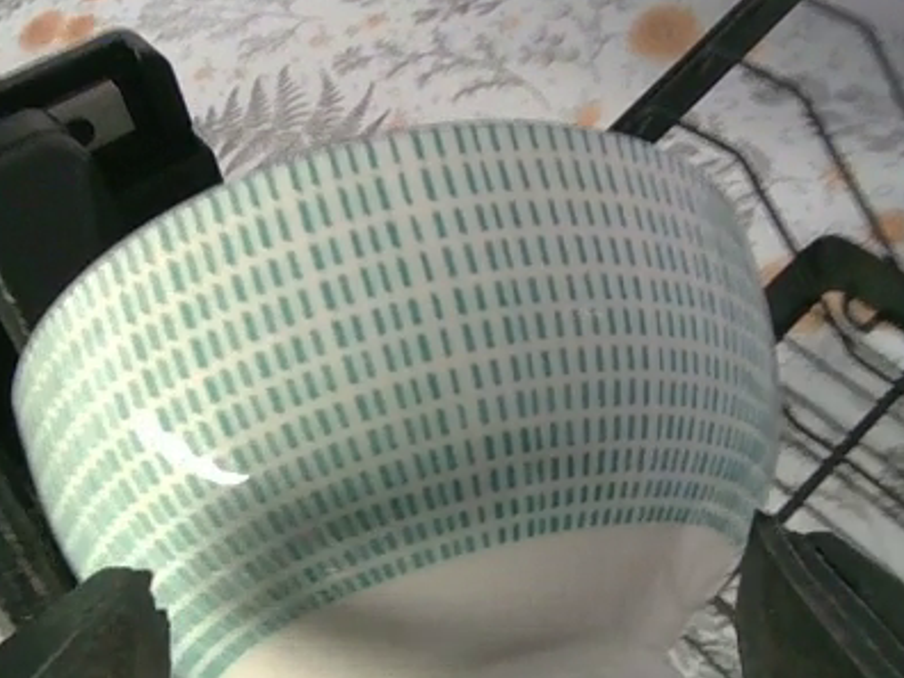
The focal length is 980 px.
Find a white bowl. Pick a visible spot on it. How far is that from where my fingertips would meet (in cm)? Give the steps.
Where the fingertips would meet: pixel (446, 620), depth ≈ 9.5 cm
White bowl: pixel (398, 393), depth ≈ 10.1 cm
Ahead = object depth − fingertip depth = 10.1 − 9.5 = 0.6 cm
Right of the fingertips ≈ -0.5 cm
Down from the fingertips ≈ -2.1 cm
Straight-line distance = √(ahead² + right² + down²) = √(0.6² + (-0.5)² + (-2.1)²) = 2.2 cm
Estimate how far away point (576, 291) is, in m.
0.10
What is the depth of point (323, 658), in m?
0.10
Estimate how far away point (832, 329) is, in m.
0.44
